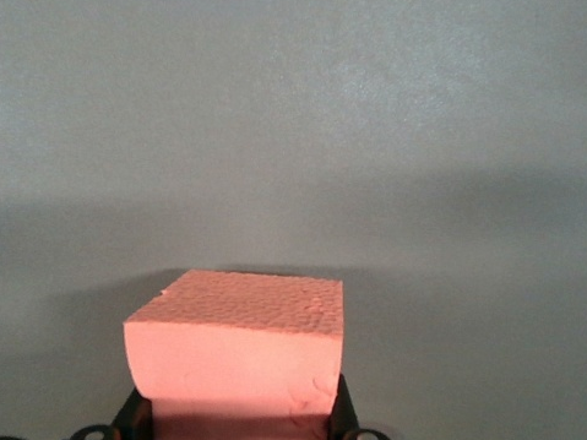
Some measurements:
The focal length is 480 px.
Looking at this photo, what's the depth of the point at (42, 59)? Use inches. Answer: Depth: 7.2 inches.
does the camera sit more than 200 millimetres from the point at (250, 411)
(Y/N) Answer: N.
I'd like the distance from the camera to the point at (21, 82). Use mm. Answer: I'd say 183 millimetres.
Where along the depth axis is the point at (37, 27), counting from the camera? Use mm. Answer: Maybe 181 millimetres.
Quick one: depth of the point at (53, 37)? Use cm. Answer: Roughly 18.2 centimetres from the viewpoint.
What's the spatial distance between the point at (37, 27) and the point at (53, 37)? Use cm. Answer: About 0.7 centimetres.
